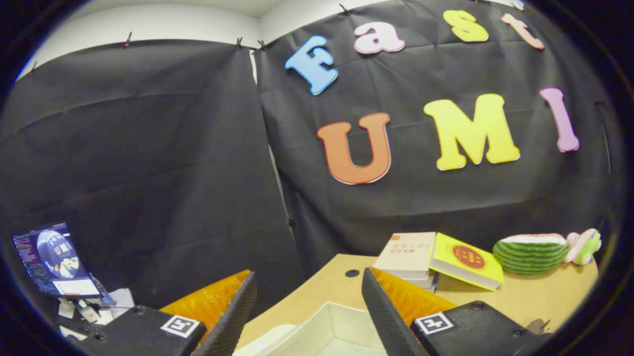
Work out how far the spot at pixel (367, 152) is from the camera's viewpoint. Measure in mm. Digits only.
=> 903
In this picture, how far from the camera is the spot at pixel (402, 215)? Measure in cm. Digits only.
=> 84.3
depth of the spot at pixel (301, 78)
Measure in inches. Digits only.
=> 40.6
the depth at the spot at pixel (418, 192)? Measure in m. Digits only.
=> 0.800
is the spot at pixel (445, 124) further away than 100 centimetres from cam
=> no
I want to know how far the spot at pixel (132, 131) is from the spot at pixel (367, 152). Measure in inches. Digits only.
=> 40.4
